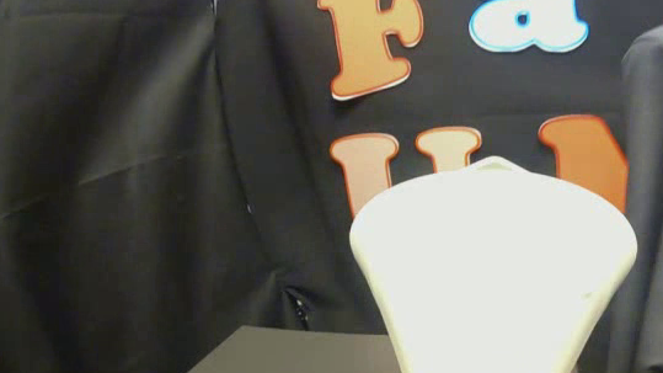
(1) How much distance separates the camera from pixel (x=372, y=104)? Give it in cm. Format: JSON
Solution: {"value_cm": 92.2}
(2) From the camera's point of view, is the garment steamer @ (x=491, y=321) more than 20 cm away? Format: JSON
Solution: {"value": false}
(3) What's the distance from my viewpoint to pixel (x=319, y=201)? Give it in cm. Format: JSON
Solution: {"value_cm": 107.8}
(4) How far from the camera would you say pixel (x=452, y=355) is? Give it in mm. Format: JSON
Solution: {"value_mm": 110}
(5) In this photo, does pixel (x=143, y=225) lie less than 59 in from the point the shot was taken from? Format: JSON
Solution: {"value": true}
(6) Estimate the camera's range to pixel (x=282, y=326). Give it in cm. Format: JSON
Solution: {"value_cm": 114.4}
